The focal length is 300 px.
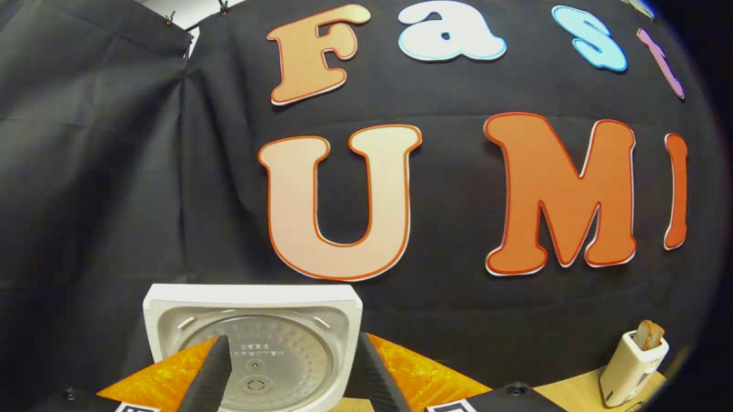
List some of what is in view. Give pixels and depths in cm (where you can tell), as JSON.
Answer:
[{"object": "toaster", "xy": [631, 369]}, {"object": "desk", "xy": [574, 392]}, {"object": "lid", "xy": [253, 351], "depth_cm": 27.1}]

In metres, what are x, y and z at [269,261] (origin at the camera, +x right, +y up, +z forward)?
(-0.219, -0.147, 0.631)

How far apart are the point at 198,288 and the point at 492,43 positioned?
72.0 centimetres

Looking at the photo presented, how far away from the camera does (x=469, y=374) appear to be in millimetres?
503

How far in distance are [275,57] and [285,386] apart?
0.82m

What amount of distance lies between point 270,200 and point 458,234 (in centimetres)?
39.2

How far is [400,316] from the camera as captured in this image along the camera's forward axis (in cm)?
51.9

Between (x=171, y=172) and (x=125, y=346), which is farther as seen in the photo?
(x=171, y=172)

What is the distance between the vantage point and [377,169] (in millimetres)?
531

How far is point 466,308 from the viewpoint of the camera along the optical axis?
0.49m

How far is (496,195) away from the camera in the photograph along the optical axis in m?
0.47

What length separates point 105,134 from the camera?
47.2cm

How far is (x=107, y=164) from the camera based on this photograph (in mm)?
477

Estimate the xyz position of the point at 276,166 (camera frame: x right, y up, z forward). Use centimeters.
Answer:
(-19.0, 9.7, 59.8)

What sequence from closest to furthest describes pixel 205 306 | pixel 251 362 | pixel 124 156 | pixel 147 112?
1. pixel 205 306
2. pixel 251 362
3. pixel 124 156
4. pixel 147 112

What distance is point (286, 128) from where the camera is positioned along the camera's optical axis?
61.1cm

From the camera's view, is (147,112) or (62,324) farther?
(147,112)

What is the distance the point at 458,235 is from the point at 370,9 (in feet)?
2.09
